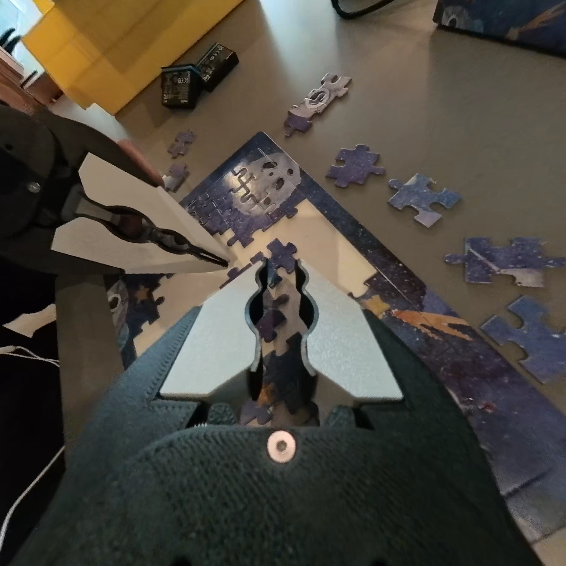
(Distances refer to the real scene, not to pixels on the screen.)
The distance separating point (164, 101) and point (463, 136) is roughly 13 inches.
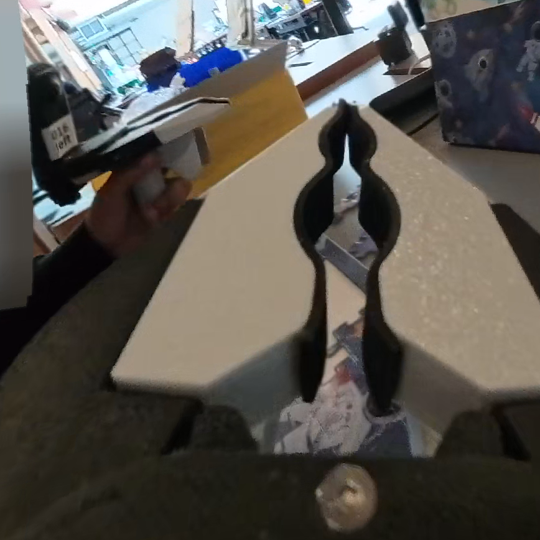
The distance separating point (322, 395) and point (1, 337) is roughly 13 inches.
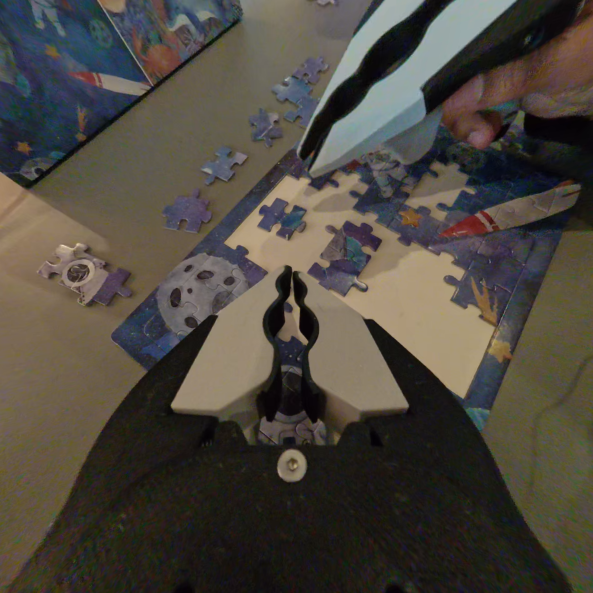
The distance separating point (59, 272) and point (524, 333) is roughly 13 inches.
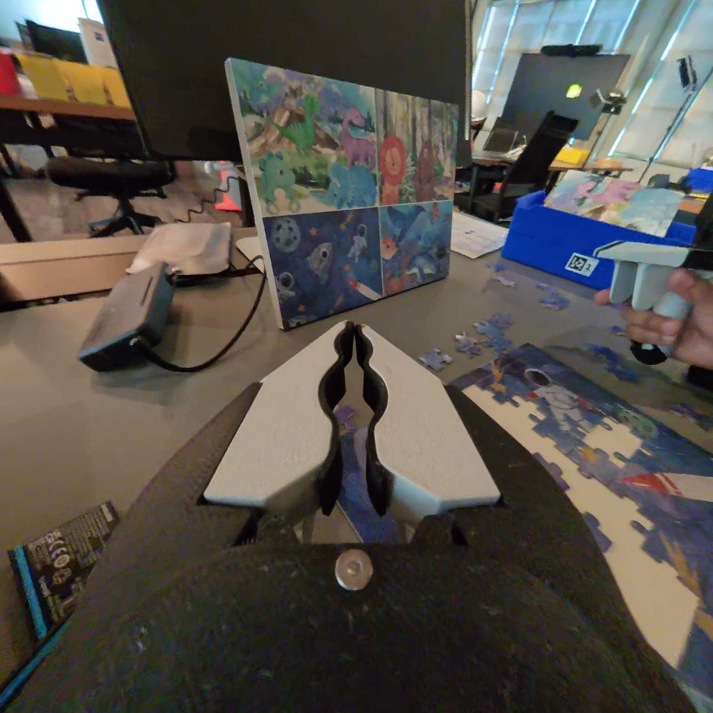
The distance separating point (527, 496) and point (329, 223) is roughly 13 inches.
